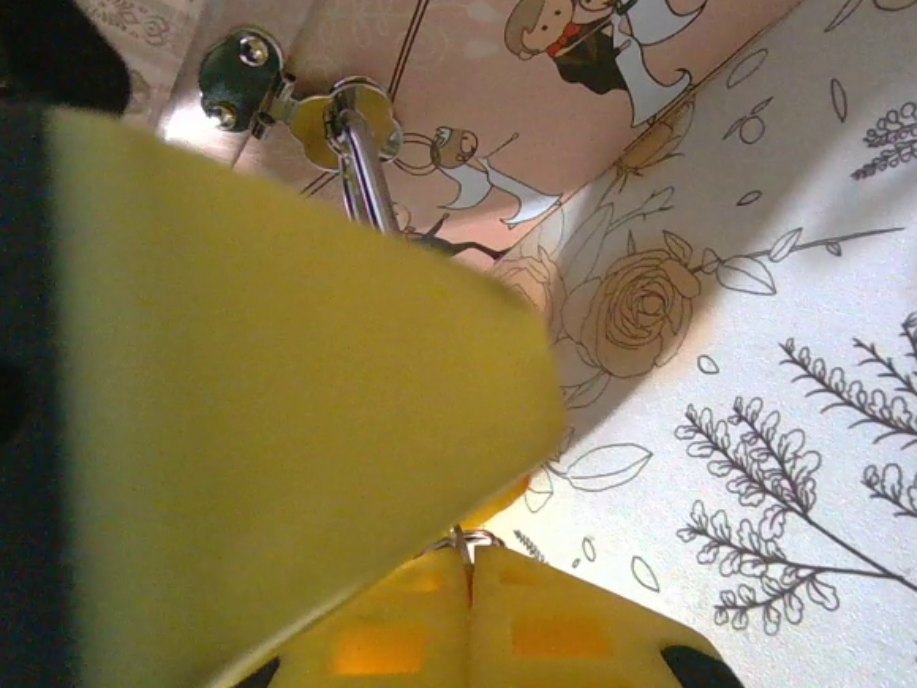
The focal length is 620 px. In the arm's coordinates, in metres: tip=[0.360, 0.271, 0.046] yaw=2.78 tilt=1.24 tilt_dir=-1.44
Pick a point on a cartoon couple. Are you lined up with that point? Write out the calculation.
Cartoon couple: pixel (593, 26)
Where the gripper would land, going straight down: (607, 598)
Error right in the picture ≈ 0.041 m (measured in the arm's xy plane; from this camera angle, the point appears left of the landing spot)
Error up in the picture ≈ 0.090 m
Picture right, in the arm's axes = (cos(yaw), sin(yaw)) = (cos(2.78), sin(2.78)) = (-0.935, 0.354)
Picture up, in the arm's axes = (-sin(yaw), cos(yaw)) = (-0.354, -0.935)
Move = error right * picture right + error up * picture up = 0.041 * (-0.935, 0.354) + 0.090 * (-0.354, -0.935) = (-0.070, -0.070) m
Goal = tip + move = (0.360, 0.271) + (-0.070, -0.070) = (0.290, 0.201) m
Distance to move = sqrt((-0.070)^2 + (-0.070)^2) = 0.099 m
Lined up (within 0.02 m)? 0.099 >= 0.02, so no
